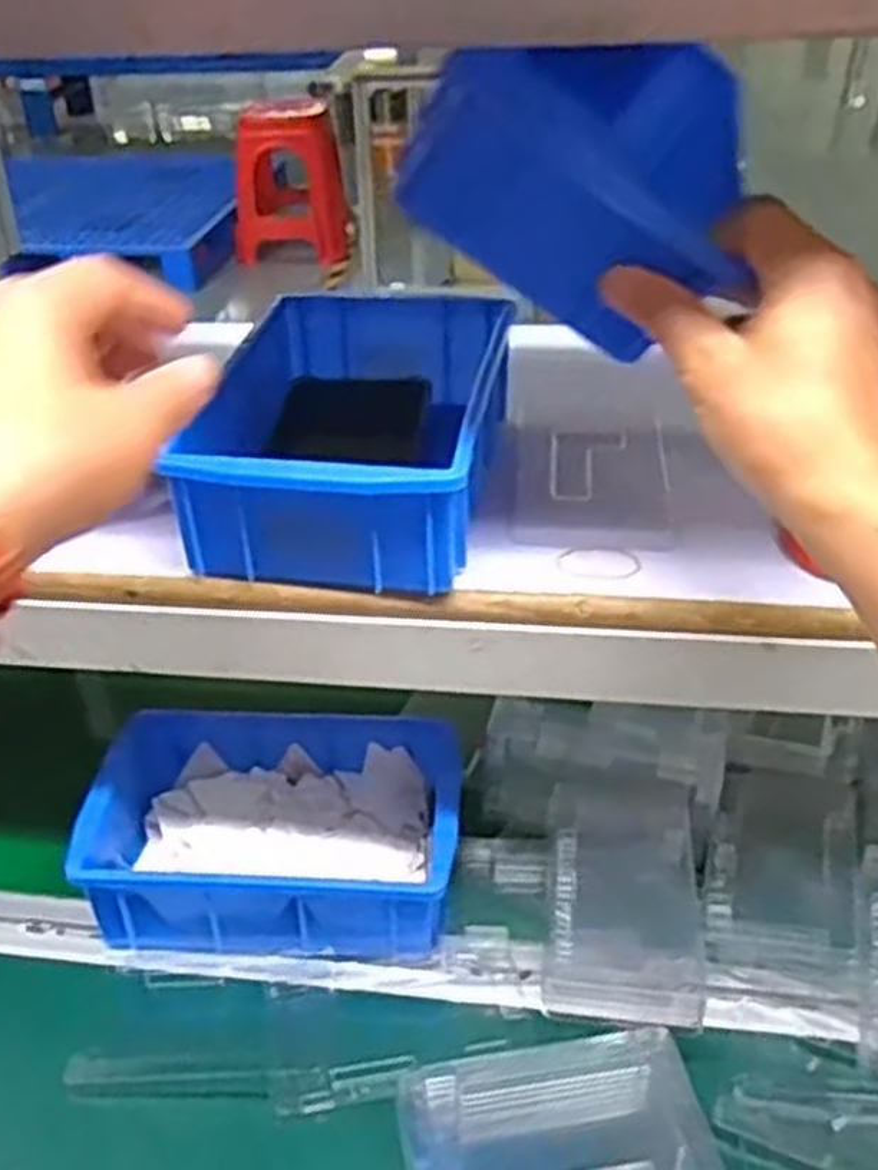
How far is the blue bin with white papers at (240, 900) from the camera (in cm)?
62.9
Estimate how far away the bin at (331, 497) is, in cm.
54.3
